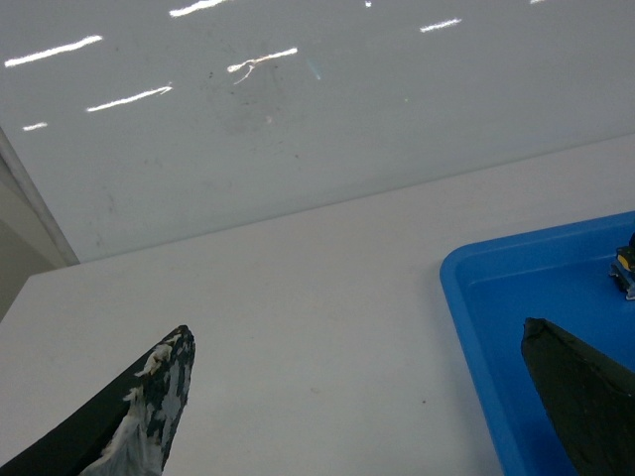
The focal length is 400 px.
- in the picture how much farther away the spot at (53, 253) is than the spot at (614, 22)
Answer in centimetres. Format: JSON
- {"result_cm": 15.2}
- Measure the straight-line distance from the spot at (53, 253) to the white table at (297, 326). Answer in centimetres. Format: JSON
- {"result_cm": 41.9}
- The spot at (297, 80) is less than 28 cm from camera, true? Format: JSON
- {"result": false}
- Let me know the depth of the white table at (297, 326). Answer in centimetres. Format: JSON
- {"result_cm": 39.7}
